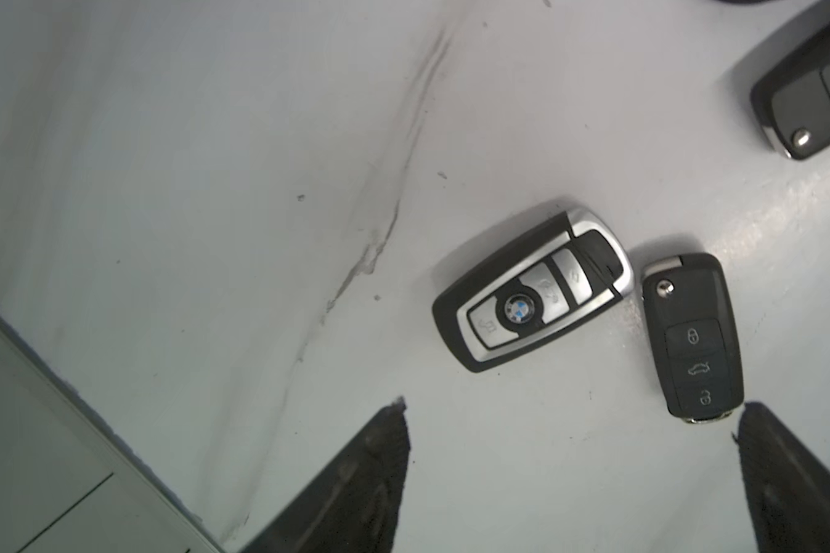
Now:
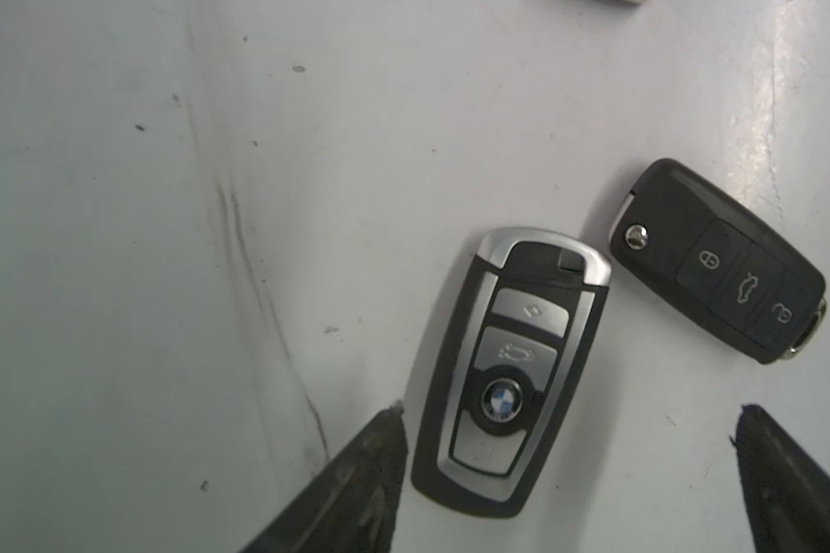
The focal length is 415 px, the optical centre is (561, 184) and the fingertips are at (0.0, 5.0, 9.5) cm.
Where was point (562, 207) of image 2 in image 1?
[630, 225]
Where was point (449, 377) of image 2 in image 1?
[500, 272]
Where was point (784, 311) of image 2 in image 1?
[707, 397]
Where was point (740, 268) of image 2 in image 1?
[705, 355]
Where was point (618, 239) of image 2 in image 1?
[653, 279]
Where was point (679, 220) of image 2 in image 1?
[695, 301]
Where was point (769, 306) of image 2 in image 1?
[701, 388]
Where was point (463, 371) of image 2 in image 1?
[510, 275]
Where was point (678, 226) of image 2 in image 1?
[691, 303]
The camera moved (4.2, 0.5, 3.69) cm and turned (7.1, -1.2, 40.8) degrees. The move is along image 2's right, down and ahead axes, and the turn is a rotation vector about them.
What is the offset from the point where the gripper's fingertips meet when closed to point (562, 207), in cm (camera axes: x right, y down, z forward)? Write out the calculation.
Same point in image 1: (630, 225)
Lens distortion: small
Corrected for the turn = (630, 225) rotated by (-7.1, 1.2, -40.8) degrees = (667, 214)
Disparity in x = 667 - 562 = 105 px
Pixels from centre = 667 - 561 = 106 px
Depth = (focal length · move right - pixels from centre · move ahead) / disparity = (415 · 4.2 - 106 · 3.69) / 105 = (1743 - 391.14) / 105 = 1351.86 / 105 = 12.9 cm
Right of the camera = (x - centre x) · depth / focal length = (562 - 561) · 12.9 / 415 = 0.0 cm
Down from the camera = (y - centre y) · depth / focal length = (207 - 184) · 12.9 / 415 = 0.7 cm
Offset = (right, down, depth) - fingertips = (0.0, 0.7, 12.9) - (0.0, 5.0, 9.5) = (0.0, -4.3, 3.4) cm
Would the fingertips close on that exact spot? no
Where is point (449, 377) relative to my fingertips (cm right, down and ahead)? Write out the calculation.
Same point in image 1: (500, 272)
Lens distortion: small
Corrected for the turn = (500, 272) rotated by (-7.1, 1.2, -40.8) degrees = (599, 340)
Disparity in x = 599 - 449 = 150 px
Pixels from centre = 599 - 561 = 38 px
Depth = (focal length · move right - pixels from centre · move ahead) / disparity = (415 · 4.2 - 38 · 3.69) / 150 = (1743 - 140.22) / 150 = 1602.78 / 150 = 10.7 cm
Right of the camera ≈ -2.9 cm
Down from the camera ≈ 4.7 cm
Offset = (right, down, depth) - fingertips = (-2.9, 4.7, 10.7) - (0.0, 5.0, 9.5) = (-2.9, -0.3, 1.2) cm
Would the fingertips close on that exact spot? maybe
